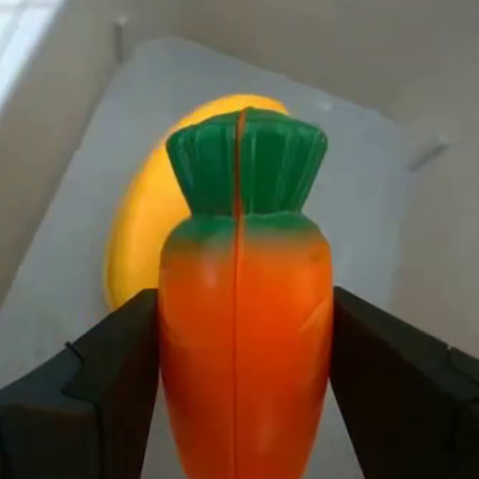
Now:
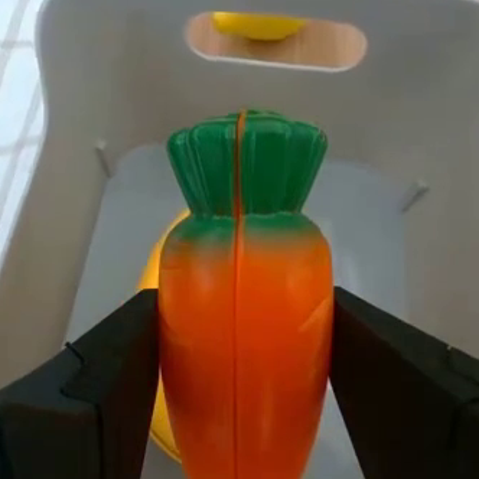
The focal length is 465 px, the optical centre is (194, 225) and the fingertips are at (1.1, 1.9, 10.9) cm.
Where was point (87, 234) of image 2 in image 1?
[84, 120]
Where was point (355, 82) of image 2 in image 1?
[407, 14]
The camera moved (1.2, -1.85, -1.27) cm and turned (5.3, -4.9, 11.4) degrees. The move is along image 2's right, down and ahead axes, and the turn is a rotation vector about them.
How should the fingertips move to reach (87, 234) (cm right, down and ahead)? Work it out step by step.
Same point in image 1: (84, 120)
Lens distortion: small
Corrected for the turn = (84, 120) rotated by (-5.3, 4.9, -11.4) degrees = (113, 185)
Parallax in y = 185 − 234 = -49 px
Pixels from centre = 185 − 225 = -40 px
Depth = (focal length × move down − pixels from centre × move ahead) / parallax = (465 × (-1.85) − (-40) × (-1.27)) / (-49) = (-860.25 − 50.8) / (-49) = -911.05 / (-49) = 18.6 cm
Right of the camera = (x − centre x) × depth / focal length = (87 − 194) × 18.6 / 465 = -4.3 cm
Down from the camera = (y − centre y) × depth / focal length = (234 − 225) × 18.6 / 465 = 0.4 cm
From the fingertips = (right, down, depth) − fingertips = (-4.3, 0.4, 18.6) − (1.1, 1.9, 10.9) = (-5.4, -1.5, 7.7) cm
Between the fingers? no
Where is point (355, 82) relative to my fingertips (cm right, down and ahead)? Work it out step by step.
Same point in image 1: (407, 14)
Lens distortion: small
Corrected for the turn = (407, 14) rotated by (-5.3, 4.9, -11.4) degrees = (404, 16)
Parallax in y = 16 − 82 = -66 px
Pixels from centre = 16 − 225 = -209 px
Depth = (focal length × move down − pixels from centre × move ahead) / parallax = (465 × (-1.85) − (-209) × (-1.27)) / (-66) = (-860.25 − 265.43) / (-66) = -1125.68 / (-66) = 17.1 cm
Right of the camera = (x − centre x) × depth / focal length = (355 − 194) × 17.1 / 465 = 5.9 cm
Down from the camera = (y − centre y) × depth / focal length = (82 − 225) × 17.1 / 465 = -5.3 cm
From the fingertips = (right, down, depth) − fingertips = (5.9, -5.3, 17.1) − (1.1, 1.9, 10.9) = (4.8, -7.2, 6.2) cm
Between the fingers? no
